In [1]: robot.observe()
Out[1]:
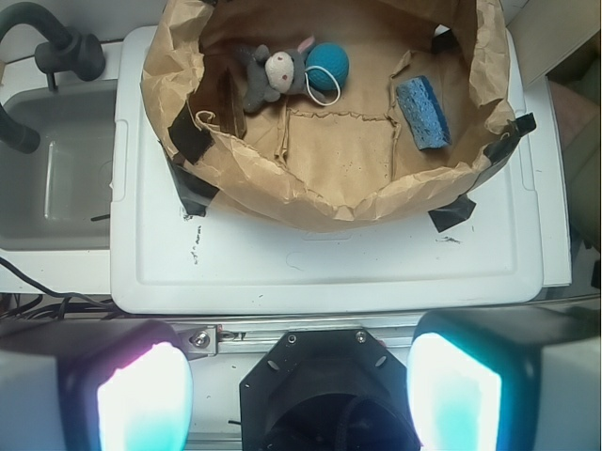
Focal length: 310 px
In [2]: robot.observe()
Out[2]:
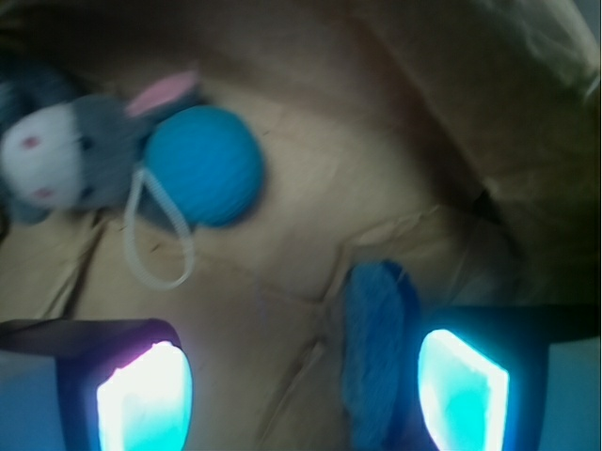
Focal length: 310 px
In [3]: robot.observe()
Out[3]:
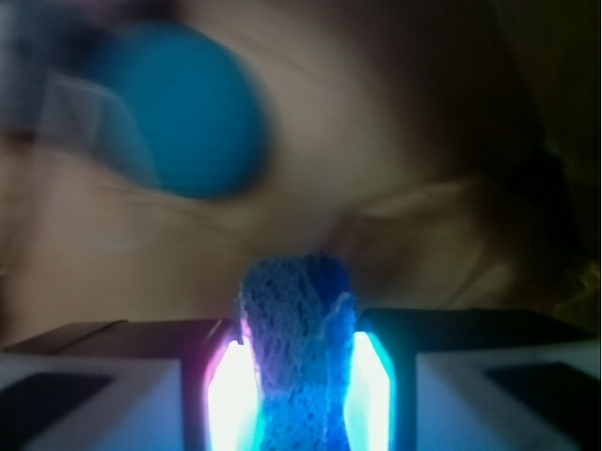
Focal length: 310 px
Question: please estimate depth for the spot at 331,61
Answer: Approximately 3.9 inches.

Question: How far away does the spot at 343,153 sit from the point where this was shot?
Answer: Looks like 4.3 inches.

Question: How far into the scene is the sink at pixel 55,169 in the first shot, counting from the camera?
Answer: It's roughly 13.8 inches from the lens.

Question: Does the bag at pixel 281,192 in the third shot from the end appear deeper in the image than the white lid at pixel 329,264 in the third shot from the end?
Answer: nope

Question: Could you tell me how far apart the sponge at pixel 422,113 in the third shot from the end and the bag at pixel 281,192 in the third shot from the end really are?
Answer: Around 7.2 inches.

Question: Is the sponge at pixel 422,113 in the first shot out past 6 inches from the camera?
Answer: yep

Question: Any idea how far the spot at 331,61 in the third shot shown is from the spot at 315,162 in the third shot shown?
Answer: Looks like 1.3 inches.

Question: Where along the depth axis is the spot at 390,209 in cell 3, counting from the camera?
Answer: Roughly 4.5 inches from the viewpoint.

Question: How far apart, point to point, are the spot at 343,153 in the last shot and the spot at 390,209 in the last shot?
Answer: That's roughly 1.1 inches.

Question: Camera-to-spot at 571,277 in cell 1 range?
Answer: 11.3 inches.

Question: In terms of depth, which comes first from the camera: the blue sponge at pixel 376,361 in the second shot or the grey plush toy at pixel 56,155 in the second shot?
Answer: Looks like the grey plush toy.

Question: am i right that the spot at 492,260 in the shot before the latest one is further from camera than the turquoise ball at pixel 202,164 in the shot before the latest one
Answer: yep

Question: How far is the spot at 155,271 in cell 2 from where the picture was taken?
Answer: It's about 5.2 inches away.

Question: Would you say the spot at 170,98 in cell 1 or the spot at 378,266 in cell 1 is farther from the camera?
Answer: I'd go with the spot at 378,266 in cell 1.

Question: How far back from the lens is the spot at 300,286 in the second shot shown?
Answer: Around 5.4 inches.

